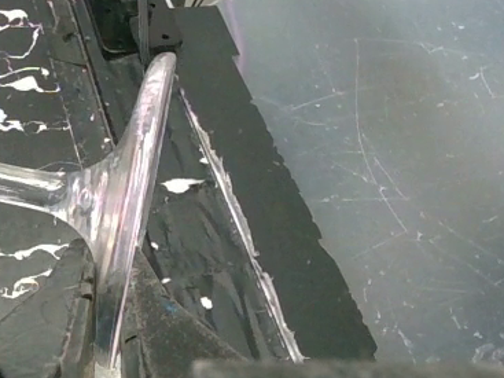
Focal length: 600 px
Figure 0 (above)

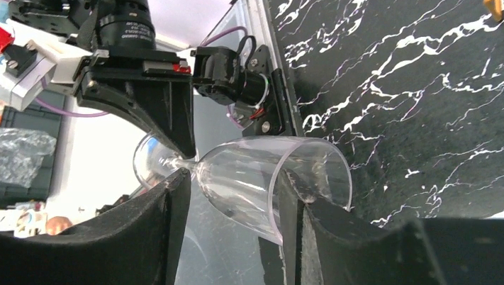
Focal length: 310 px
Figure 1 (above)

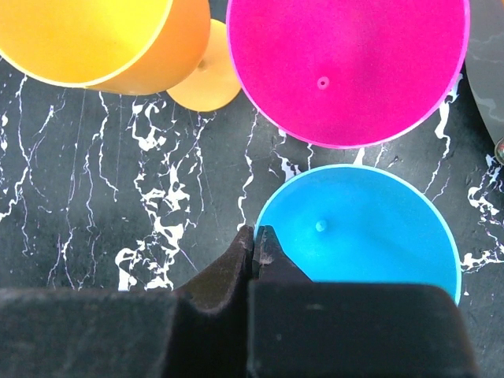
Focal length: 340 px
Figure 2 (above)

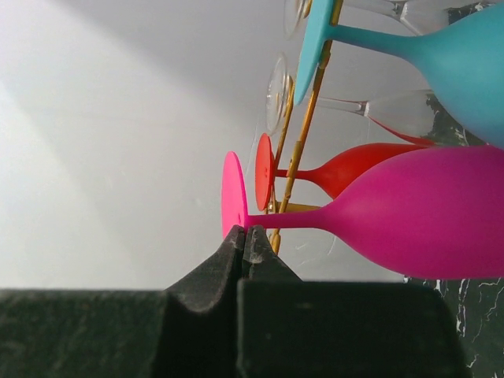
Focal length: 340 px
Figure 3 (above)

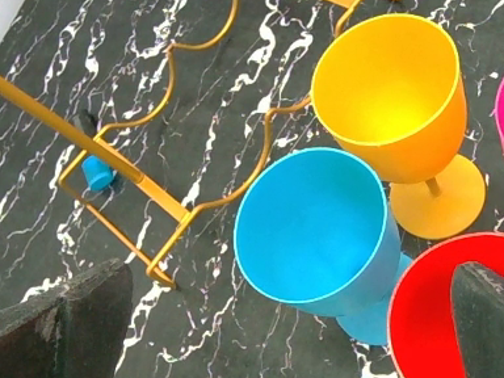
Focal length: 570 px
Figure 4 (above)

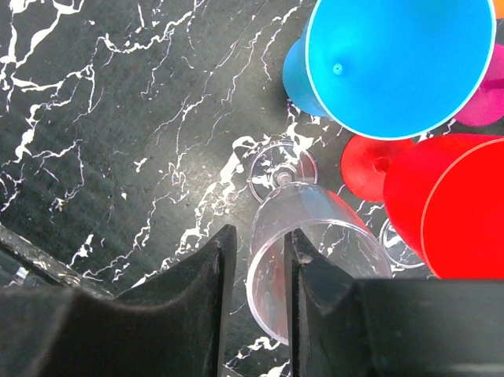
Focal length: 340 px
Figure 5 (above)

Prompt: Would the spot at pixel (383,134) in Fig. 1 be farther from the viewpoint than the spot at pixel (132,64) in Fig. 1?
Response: Yep.

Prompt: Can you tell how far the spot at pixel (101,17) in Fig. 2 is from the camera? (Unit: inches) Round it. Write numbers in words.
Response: Eight inches.

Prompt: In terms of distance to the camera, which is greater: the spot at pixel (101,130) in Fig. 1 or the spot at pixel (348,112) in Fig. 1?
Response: The spot at pixel (101,130) in Fig. 1.

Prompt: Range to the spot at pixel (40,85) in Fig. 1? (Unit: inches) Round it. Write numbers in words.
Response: Ten inches.

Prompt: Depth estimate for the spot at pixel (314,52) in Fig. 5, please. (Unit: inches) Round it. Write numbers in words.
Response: Nine inches.

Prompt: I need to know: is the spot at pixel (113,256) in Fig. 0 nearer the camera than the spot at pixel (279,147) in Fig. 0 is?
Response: Yep.

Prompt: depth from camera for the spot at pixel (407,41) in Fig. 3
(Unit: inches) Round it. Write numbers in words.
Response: Six inches.

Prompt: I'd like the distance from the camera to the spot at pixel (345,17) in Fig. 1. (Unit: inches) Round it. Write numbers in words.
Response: Eighteen inches.

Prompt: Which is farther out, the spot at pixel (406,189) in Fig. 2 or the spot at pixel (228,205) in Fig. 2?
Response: The spot at pixel (228,205) in Fig. 2.

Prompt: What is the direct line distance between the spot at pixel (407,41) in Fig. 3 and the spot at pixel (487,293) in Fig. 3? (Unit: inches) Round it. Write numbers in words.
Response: Seventeen inches.

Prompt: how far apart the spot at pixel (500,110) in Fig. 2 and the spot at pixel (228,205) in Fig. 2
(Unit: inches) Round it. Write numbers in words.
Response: Eight inches.

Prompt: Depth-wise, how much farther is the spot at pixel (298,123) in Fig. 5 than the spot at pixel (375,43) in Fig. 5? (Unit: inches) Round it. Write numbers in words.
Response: Four inches.

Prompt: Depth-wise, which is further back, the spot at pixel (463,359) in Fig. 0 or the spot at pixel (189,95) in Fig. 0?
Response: The spot at pixel (189,95) in Fig. 0.

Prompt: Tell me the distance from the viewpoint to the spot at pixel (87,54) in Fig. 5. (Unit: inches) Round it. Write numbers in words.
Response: Twelve inches.

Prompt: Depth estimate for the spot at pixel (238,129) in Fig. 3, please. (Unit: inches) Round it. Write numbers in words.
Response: Twenty-four inches.

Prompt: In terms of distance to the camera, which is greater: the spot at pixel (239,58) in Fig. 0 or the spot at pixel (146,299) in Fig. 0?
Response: The spot at pixel (239,58) in Fig. 0.

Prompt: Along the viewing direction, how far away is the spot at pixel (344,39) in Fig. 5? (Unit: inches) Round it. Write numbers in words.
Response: Nine inches.

